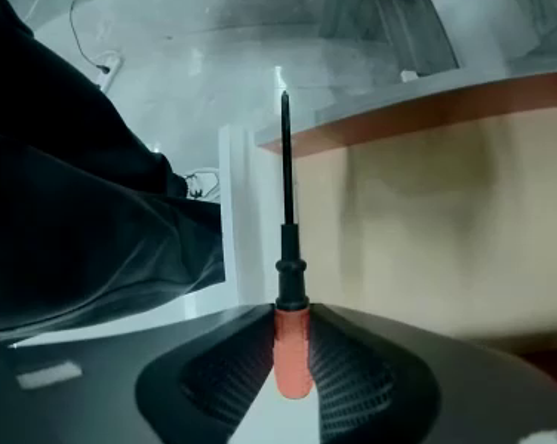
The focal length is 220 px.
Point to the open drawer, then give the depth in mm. [461, 210], 127 mm
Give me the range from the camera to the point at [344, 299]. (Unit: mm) approx. 190 mm
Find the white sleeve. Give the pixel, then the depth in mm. This photo doesn't show any white sleeve.
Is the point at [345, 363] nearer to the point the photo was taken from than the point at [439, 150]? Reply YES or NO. YES
